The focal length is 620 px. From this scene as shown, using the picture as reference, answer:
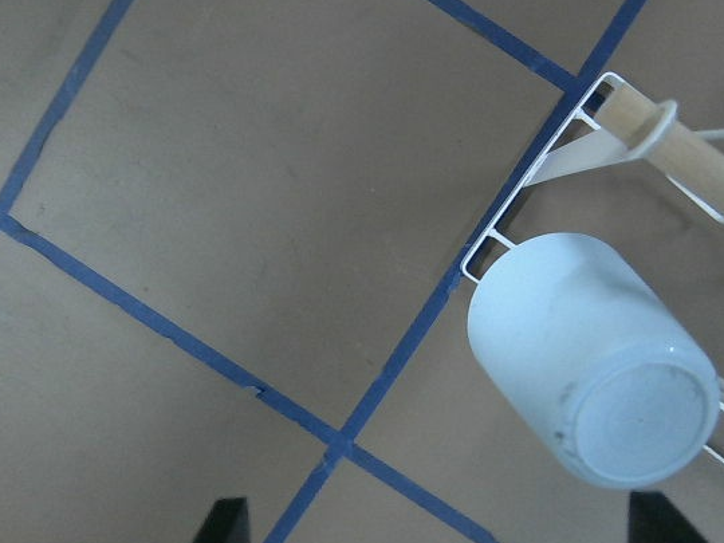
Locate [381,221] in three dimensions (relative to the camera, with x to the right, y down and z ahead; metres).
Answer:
(0.011, -0.028, 0.350)

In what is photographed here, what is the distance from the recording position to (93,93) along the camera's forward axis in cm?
35.8

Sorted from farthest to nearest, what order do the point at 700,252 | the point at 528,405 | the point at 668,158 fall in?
1. the point at 700,252
2. the point at 528,405
3. the point at 668,158

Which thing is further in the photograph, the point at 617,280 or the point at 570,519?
the point at 570,519

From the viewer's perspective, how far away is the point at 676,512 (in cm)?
12.8

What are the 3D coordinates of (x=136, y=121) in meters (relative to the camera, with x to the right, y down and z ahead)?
(-0.126, -0.084, 0.357)

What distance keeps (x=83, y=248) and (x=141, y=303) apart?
0.045 meters

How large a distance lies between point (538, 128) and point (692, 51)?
9.2cm

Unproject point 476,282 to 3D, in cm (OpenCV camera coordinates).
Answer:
(6.3, 0.6, 33.9)

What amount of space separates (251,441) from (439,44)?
0.813 ft

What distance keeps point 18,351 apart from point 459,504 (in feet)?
0.889

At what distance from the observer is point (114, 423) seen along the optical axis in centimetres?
36.8

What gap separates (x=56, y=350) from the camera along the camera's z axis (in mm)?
368

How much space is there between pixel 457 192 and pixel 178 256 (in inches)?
6.37

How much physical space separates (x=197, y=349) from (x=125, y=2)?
7.78 inches

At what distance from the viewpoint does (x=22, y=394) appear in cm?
37.1

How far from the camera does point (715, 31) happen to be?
330mm

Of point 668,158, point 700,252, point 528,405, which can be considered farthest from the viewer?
point 700,252

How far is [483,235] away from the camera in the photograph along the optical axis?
0.336 m

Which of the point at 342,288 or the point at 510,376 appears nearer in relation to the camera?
the point at 510,376

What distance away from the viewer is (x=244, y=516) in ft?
0.458

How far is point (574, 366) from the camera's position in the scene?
7.70 inches
